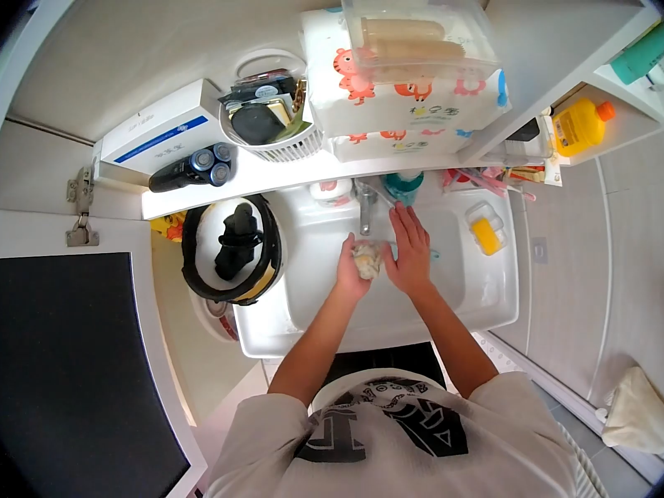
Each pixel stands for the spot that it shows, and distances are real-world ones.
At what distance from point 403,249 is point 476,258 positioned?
0.307 m

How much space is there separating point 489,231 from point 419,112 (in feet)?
1.835

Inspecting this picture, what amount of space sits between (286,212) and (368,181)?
0.251 metres

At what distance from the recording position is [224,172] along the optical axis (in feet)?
0.971

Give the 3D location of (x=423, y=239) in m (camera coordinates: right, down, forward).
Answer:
(0.175, -0.018, 0.468)

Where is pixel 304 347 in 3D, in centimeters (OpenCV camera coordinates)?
(-5.2, 18.1, 44.6)

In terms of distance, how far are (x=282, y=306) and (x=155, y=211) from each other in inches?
16.70

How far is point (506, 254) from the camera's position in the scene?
585 mm

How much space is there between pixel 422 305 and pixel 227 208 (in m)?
0.469

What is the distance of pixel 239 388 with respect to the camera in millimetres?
1025

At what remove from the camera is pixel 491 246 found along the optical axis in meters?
0.595

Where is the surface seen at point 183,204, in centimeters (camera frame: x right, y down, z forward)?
(-25.2, -7.4, 37.9)

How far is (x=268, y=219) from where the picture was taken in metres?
0.520

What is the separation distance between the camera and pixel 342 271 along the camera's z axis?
1.753 feet

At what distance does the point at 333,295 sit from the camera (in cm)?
51.2

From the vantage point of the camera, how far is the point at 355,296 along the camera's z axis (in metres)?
0.517

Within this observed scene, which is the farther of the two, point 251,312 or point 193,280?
point 251,312

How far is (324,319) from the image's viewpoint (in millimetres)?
483

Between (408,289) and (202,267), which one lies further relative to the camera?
(202,267)

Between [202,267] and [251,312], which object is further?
[251,312]

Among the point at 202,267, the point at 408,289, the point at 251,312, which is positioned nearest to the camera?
the point at 408,289

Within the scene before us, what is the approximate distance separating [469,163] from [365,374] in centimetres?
50.9

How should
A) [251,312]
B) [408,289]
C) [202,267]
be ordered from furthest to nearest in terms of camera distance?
[251,312] → [202,267] → [408,289]
